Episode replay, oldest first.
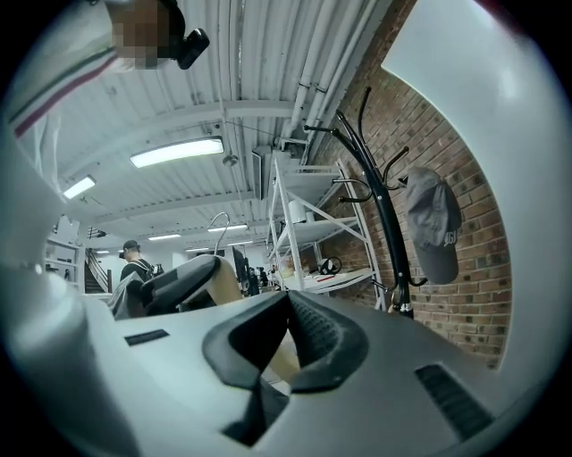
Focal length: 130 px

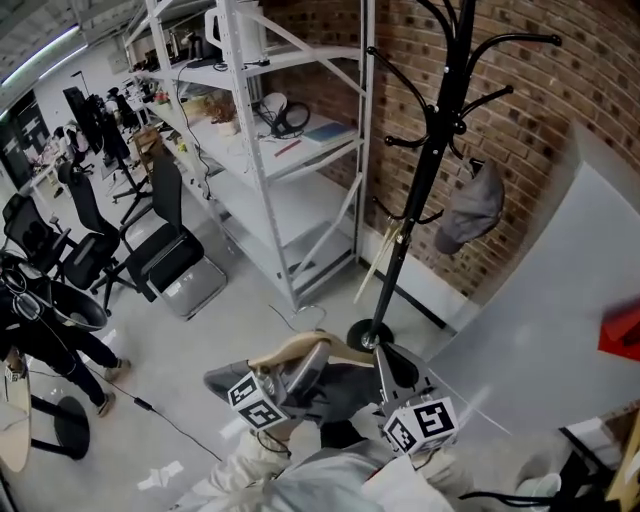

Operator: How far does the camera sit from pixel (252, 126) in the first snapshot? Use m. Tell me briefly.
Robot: Roughly 1.50m.
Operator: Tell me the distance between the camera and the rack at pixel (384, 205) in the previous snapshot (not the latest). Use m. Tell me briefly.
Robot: Depth: 0.37m.
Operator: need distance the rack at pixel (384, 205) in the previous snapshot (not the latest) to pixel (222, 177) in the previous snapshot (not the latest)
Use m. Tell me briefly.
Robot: ~2.62m
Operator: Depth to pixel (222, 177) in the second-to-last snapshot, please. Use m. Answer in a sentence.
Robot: It's roughly 2.31m from the lens.
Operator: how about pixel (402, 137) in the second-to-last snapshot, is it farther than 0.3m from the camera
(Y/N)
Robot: Y
